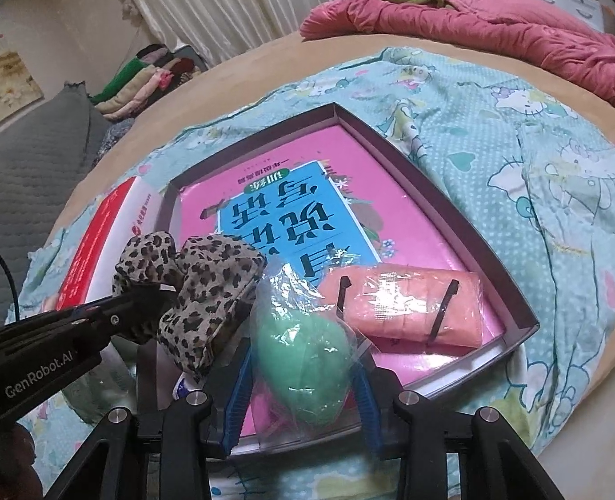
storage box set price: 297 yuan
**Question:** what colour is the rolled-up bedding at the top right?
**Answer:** it's pink.

**Question:** Camera-to-bagged green soft ball located at (305, 366) range? Answer in cm. Number only.
**Answer:** 9.4

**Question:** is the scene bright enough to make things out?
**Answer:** yes, it's lit well enough to see everything clearly.

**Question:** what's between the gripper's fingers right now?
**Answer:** a green thing in clear plastic

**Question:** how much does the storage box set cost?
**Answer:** 297 yuan

